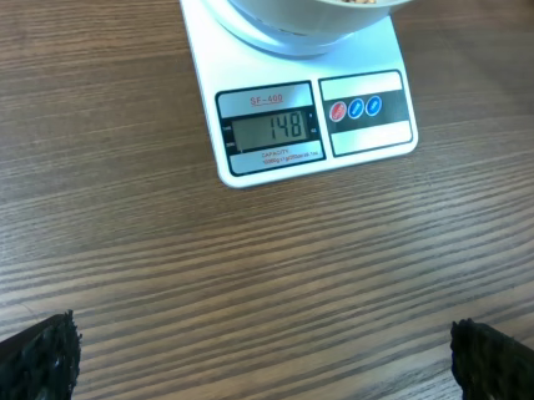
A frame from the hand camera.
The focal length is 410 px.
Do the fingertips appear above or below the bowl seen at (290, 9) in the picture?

The fingertips appear below the bowl seen at (290, 9) in the picture.

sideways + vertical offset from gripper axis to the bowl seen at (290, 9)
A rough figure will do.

Right by 1 centimeter, then up by 7 centimeters.

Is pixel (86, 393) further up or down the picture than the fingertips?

Pixel (86, 393) is further down in the picture.

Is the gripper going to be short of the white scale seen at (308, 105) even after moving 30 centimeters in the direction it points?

No.

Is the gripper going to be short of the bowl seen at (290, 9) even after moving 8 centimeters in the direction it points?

Yes.

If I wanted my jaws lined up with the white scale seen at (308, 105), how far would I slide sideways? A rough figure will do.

Right by 2 centimeters.

